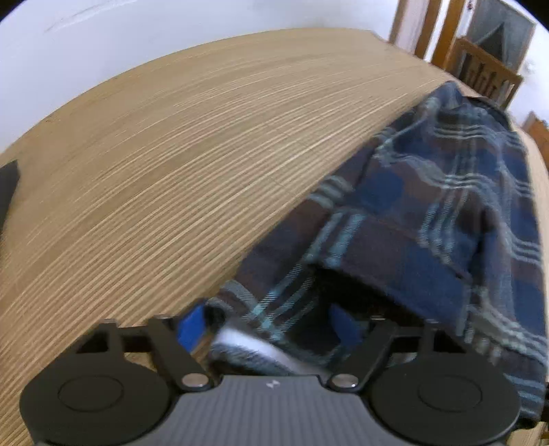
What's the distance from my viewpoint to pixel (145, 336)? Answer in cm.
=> 8.1 cm
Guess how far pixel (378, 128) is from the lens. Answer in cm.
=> 28.0 cm
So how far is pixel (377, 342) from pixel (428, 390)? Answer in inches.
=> 1.1 in
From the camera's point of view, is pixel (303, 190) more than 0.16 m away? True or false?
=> true
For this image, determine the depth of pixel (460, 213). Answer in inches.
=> 6.5 in
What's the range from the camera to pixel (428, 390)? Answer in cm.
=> 4.9 cm
